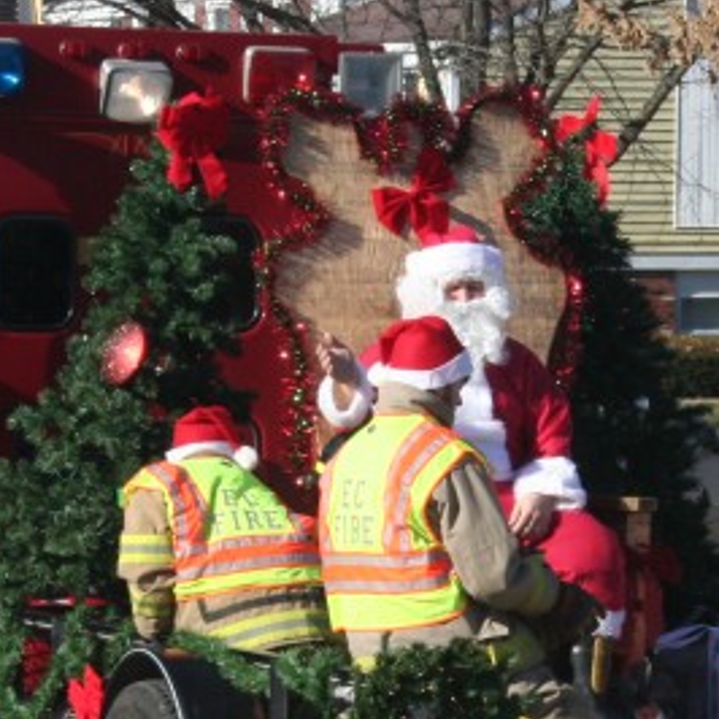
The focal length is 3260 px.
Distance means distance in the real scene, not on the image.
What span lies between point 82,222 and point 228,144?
0.60m

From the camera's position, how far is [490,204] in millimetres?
11558

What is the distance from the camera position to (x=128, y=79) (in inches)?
442

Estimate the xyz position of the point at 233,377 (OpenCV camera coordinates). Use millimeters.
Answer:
(-461, 65, 11995)

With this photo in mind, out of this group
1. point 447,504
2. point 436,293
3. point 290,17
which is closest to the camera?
point 447,504

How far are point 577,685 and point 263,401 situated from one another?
3207mm

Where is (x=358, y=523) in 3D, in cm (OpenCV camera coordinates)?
(0, 45, 905)

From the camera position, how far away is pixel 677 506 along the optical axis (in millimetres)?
11565

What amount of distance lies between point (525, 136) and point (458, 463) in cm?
302

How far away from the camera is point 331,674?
8882 millimetres

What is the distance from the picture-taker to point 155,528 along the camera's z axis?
32.5 feet

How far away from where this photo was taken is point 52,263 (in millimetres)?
11773

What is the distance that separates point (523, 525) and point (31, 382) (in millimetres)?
2509

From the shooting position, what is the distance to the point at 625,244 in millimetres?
11899

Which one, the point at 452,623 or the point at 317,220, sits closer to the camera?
the point at 452,623

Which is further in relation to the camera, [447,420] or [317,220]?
[317,220]

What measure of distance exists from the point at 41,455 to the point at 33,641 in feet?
2.29

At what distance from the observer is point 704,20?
1751cm

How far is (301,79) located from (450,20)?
42.5 feet

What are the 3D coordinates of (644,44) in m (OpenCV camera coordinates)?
(1.58, -1.74, 18.15)

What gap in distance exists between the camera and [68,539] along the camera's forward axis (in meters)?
10.7

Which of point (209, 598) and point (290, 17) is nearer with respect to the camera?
point (209, 598)

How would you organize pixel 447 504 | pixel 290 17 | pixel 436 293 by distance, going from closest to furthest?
pixel 447 504 → pixel 436 293 → pixel 290 17
